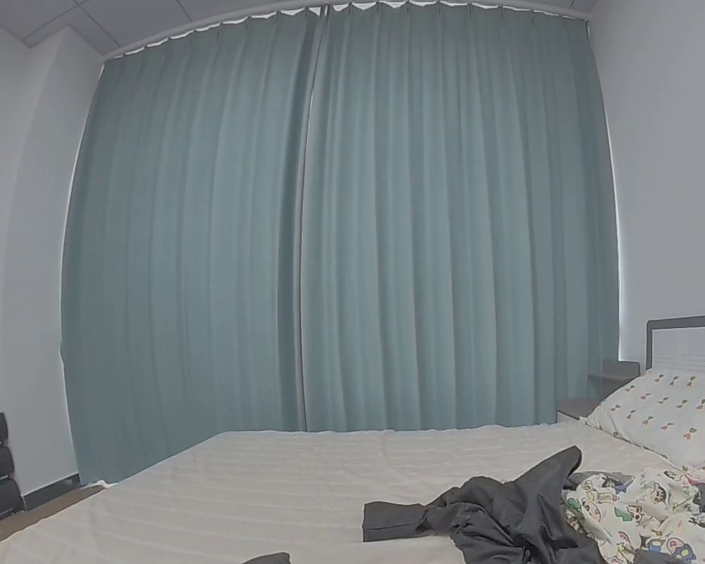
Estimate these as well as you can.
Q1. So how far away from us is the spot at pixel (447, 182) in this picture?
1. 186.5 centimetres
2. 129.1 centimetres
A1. 1. 186.5 centimetres

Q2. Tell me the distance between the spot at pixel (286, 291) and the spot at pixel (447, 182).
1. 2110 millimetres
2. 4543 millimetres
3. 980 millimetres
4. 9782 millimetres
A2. 3. 980 millimetres

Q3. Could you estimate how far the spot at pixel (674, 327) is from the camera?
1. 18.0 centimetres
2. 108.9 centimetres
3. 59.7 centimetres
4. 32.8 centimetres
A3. 2. 108.9 centimetres

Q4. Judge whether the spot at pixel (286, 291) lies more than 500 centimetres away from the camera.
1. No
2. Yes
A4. 1. No

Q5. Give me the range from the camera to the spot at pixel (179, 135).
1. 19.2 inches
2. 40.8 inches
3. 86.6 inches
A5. 3. 86.6 inches

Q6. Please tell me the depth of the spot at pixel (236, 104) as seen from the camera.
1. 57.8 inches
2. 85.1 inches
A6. 2. 85.1 inches

